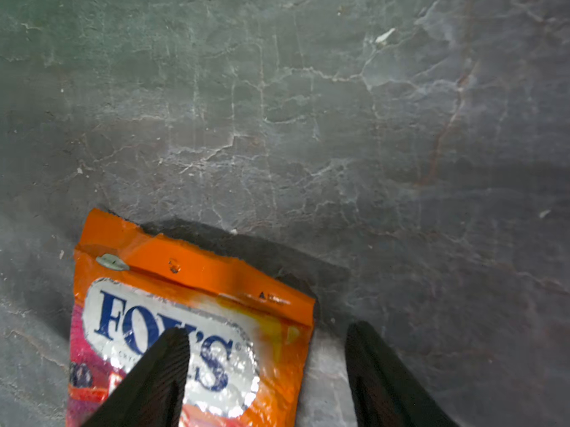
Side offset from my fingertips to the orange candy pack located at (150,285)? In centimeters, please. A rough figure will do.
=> left 5 centimeters
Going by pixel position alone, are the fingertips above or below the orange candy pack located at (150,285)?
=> below
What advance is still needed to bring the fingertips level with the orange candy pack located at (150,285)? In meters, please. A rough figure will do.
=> 0.03 meters
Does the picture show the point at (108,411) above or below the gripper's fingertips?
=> below
